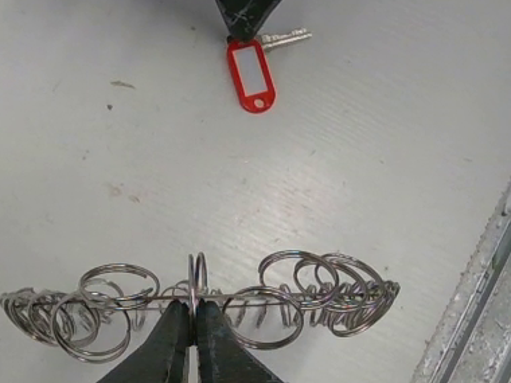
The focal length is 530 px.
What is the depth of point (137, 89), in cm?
32.4
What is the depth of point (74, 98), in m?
0.32
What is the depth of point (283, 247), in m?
0.31
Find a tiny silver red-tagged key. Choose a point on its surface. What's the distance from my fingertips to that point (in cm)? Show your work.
Where the fingertips would meet: at (197, 309), depth ~ 14.9 cm
Tiny silver red-tagged key: at (248, 65), depth ~ 32.4 cm
Ahead = object depth - fingertip depth = 32.4 - 14.9 = 17.5 cm
Right of the fingertips ~ 3.1 cm
Down from the fingertips ~ -12.9 cm
Total distance = sqrt(ahead**2 + right**2 + down**2) = sqrt(17.5**2 + 3.1**2 + (-12.9)**2) = 22.0 cm
